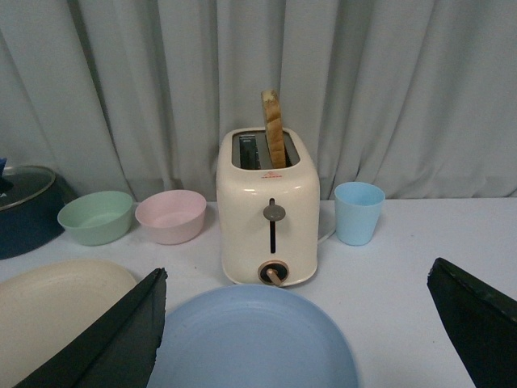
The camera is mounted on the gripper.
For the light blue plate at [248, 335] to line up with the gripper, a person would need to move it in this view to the right.
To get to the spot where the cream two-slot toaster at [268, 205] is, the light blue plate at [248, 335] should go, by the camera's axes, 0.02 meters to the right, 0.15 meters up and 0.01 meters back.
